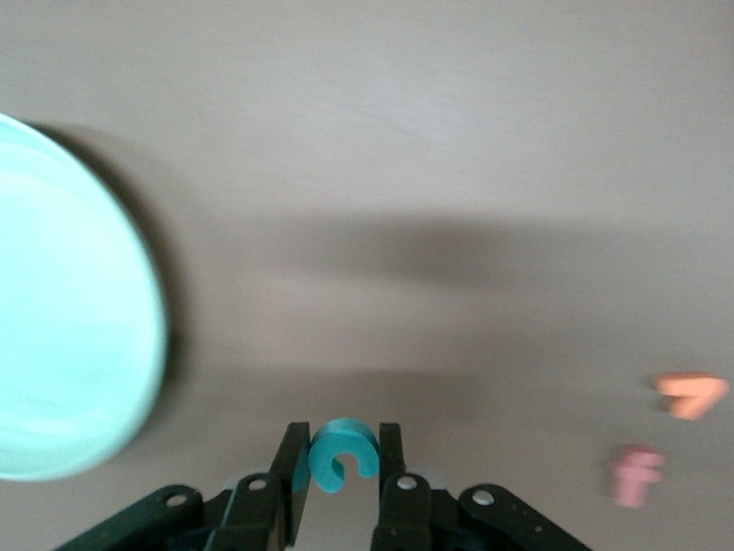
(1) What distance is the surface at (459,431) from the camera at? A rough figure will do. Reply in plain English.
Solution: The range from the camera to the surface at (459,431) is 24 cm.
(2) depth of the green plate located at (69,344)
A rough figure will do. Reply in plain English.
Solution: Seen from the camera, the green plate located at (69,344) lies at a depth of 25 cm.
(3) What depth does the camera see the surface at (91,24) at? A rough figure will do. Reply in plain English.
Solution: Along the camera's viewing axis, the surface at (91,24) is 21 cm out.
(4) Give me the range from the camera to the surface at (487,491). A rough figure will do. Reply in plain English.
Solution: In camera coordinates, the surface at (487,491) has a depth of 11 cm.
(5) What is the Euclidean distance between the surface at (91,24) and the green plate located at (69,344)? A rough figure will do. Reply in plain English.
Solution: A straight line from the surface at (91,24) to the green plate located at (69,344) would be 17 cm long.
